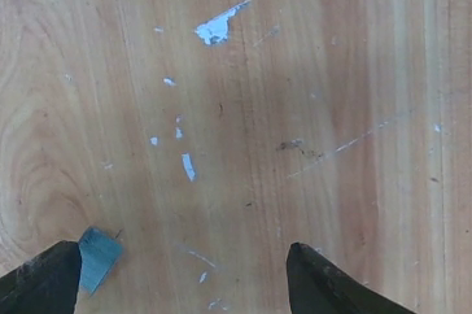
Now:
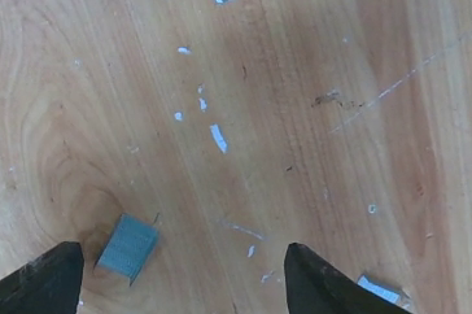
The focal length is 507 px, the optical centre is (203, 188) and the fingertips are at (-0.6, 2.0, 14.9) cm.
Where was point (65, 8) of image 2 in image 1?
[65, 25]
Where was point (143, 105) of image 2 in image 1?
[123, 125]
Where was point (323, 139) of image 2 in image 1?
[283, 181]
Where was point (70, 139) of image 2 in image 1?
[48, 147]
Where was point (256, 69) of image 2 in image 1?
[231, 109]
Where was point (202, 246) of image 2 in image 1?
[158, 267]
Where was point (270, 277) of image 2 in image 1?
[217, 304]
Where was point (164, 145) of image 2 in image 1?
[136, 166]
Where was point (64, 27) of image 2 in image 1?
[61, 42]
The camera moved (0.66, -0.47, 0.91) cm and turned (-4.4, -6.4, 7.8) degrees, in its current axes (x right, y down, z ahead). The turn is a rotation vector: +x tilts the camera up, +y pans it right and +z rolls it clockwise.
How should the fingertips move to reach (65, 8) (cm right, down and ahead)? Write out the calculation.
In image 1: (65, 25)
Lens distortion: small
Corrected for the turn = (65, 25) rotated by (4.4, 6.4, -7.8) degrees = (98, 3)
Shift in x = 98 - 65 = 33 px
Pixels from centre = 98 - 203 = -105 px
Depth = (focal length * move right - pixels from centre * move ahead) / shift = (507 * 0.66 - (-105) * 0.91) / 33 = (334.62 - (-95.55)) / 33 = 430.17 / 33 = 13.0 cm
Right of the camera = (x - centre x) * depth / focal length = (65 - 203) * 13.0 / 507 = -3.5 cm
Down from the camera = (y - centre y) * depth / focal length = (8 - 188) * 13.0 / 507 = -4.6 cm
From the fingertips = (right, down, depth) - fingertips = (-3.5, -4.6, 13.0) - (-0.6, 2.0, 14.9) = (-2.9, -6.6, -1.9) cm
Between the fingers? no
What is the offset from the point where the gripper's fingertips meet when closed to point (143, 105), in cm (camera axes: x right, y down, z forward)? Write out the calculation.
In image 1: (123, 125)
Lens distortion: small
Corrected for the turn = (123, 125) rotated by (4.4, 6.4, -7.8) degrees = (169, 94)
Shift in x = 169 - 143 = 26 px
Pixels from centre = 169 - 203 = -34 px
Depth = (focal length * move right - pixels from centre * move ahead) / shift = (507 * 0.66 - (-34) * 0.91) / 26 = (334.62 - (-30.94)) / 26 = 365.56 / 26 = 14.1 cm
Right of the camera = (x - centre x) * depth / focal length = (143 - 203) * 14.1 / 507 = -1.7 cm
Down from the camera = (y - centre y) * depth / focal length = (105 - 188) * 14.1 / 507 = -2.3 cm
From the fingertips = (right, down, depth) - fingertips = (-1.7, -2.3, 14.1) - (-0.6, 2.0, 14.9) = (-1.1, -4.3, -0.8) cm
Between the fingers? no
